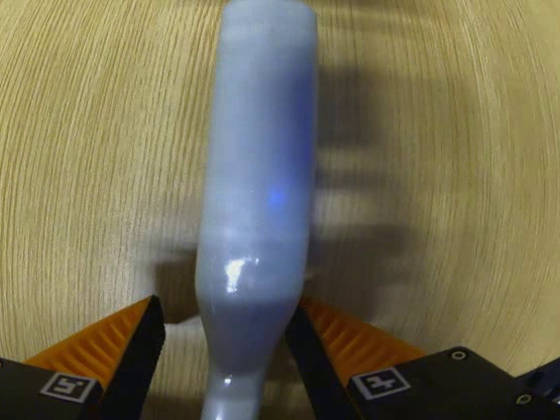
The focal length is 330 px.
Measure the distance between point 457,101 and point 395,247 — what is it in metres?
0.098

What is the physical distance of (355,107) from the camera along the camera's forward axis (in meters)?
0.151

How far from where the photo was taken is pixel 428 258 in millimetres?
157

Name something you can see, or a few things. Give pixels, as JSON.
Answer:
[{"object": "small white-backed broom", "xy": [256, 194]}]

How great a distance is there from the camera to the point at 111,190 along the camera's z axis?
0.144 metres

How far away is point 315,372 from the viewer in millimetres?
95

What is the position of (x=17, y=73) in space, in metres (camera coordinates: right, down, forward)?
(-0.162, -0.093, 0.135)

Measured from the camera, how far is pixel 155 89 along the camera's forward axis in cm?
14.3

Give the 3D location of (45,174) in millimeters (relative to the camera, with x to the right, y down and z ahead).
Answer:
(-125, -18, 140)

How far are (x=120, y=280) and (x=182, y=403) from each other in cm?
9.4

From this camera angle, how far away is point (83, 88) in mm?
140

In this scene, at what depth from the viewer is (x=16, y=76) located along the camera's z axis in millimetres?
135

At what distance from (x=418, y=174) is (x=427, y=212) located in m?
0.023

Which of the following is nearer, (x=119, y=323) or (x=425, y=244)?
(x=119, y=323)

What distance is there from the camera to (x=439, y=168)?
0.156 metres

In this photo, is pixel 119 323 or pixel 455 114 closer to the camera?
pixel 119 323
